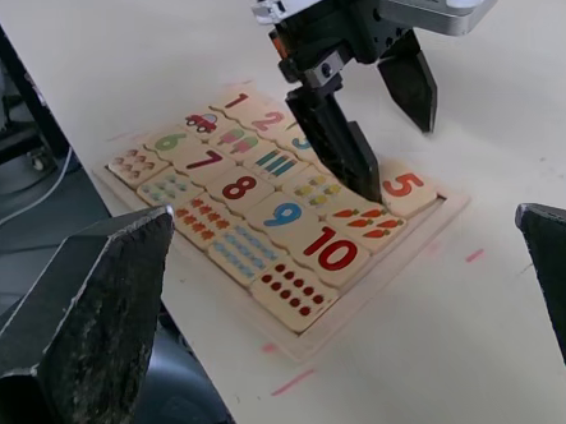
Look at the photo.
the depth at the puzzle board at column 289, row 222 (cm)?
Along the camera's viewing axis, the puzzle board at column 289, row 222 is 26.7 centimetres out.

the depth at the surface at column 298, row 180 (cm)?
Along the camera's viewing axis, the surface at column 298, row 180 is 29.0 centimetres out.

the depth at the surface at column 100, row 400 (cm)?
Along the camera's viewing axis, the surface at column 100, row 400 is 6.9 centimetres out.

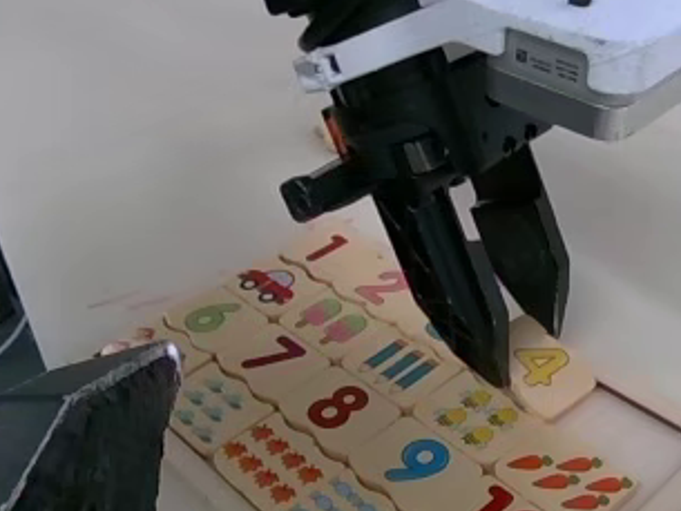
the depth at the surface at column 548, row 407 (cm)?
Along the camera's viewing axis, the surface at column 548, row 407 is 27.6 centimetres out.

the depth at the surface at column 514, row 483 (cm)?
Along the camera's viewing axis, the surface at column 514, row 483 is 25.1 centimetres out.

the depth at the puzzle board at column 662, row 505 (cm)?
Along the camera's viewing axis, the puzzle board at column 662, row 505 is 24.1 centimetres out.

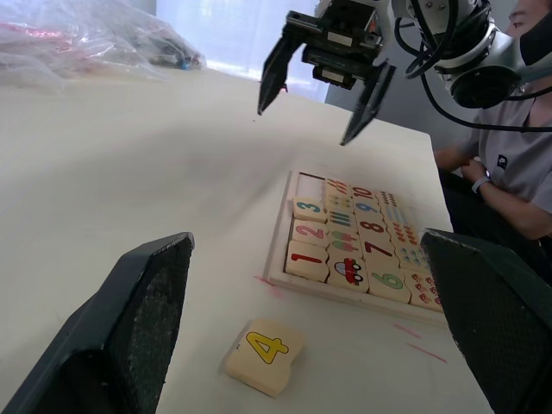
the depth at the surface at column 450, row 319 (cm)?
Along the camera's viewing axis, the surface at column 450, row 319 is 8.7 centimetres out.

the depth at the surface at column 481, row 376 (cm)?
Along the camera's viewing axis, the surface at column 481, row 376 is 7.4 centimetres out.

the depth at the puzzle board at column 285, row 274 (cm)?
Along the camera's viewing axis, the puzzle board at column 285, row 274 is 21.1 centimetres out.

